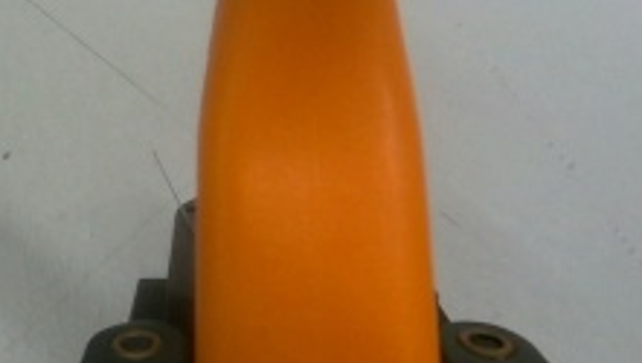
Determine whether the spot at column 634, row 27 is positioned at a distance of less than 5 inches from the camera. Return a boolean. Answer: False
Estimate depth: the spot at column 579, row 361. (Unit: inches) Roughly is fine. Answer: 7 inches.
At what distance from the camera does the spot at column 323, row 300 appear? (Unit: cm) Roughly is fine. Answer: 7 centimeters.
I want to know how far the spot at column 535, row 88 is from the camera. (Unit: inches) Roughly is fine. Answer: 9 inches.
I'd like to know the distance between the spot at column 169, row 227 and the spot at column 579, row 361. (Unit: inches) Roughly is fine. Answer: 5 inches.
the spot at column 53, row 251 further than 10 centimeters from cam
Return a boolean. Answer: True
